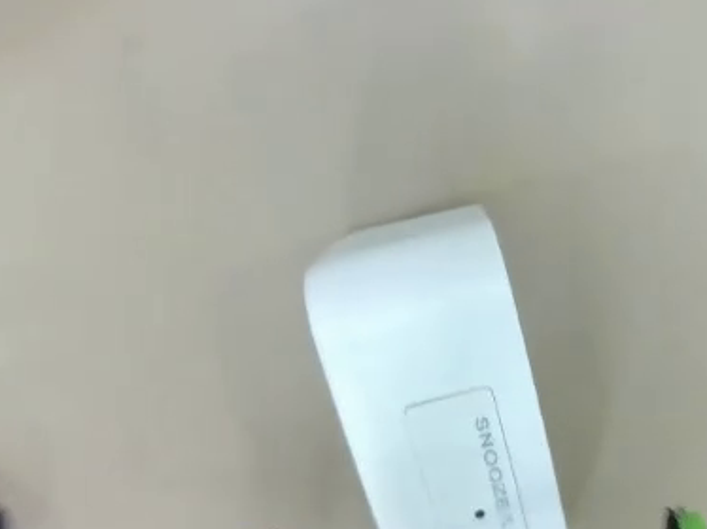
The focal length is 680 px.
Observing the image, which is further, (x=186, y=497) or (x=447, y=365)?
(x=186, y=497)

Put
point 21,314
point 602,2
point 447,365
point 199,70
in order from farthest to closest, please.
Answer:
point 21,314 → point 199,70 → point 602,2 → point 447,365

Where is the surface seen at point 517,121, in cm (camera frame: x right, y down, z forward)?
(5.1, -4.7, 21.1)

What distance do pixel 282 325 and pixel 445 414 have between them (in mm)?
94

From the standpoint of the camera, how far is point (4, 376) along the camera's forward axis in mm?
256

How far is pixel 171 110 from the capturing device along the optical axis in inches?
8.87

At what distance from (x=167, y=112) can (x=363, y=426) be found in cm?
13.1

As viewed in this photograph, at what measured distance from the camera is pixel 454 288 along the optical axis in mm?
150

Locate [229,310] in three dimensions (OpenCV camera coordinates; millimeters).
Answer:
(-44, 15, 237)

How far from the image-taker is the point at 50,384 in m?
0.253

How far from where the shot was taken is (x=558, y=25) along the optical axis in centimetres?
20.3

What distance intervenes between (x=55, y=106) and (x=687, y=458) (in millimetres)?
265

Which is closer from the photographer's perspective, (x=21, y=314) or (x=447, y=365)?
(x=447, y=365)

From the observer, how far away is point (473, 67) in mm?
210

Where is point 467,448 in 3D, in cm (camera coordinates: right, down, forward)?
(2.7, 4.3, 15.5)

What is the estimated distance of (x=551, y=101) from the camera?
20.8 cm

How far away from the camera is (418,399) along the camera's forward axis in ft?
0.505

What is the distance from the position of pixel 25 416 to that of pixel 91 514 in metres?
0.050

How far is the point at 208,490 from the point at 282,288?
3.47 inches

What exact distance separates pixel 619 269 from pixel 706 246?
1.26 inches

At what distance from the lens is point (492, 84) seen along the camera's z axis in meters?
0.210

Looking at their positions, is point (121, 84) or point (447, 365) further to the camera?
point (121, 84)

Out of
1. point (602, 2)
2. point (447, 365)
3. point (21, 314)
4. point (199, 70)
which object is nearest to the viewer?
point (447, 365)
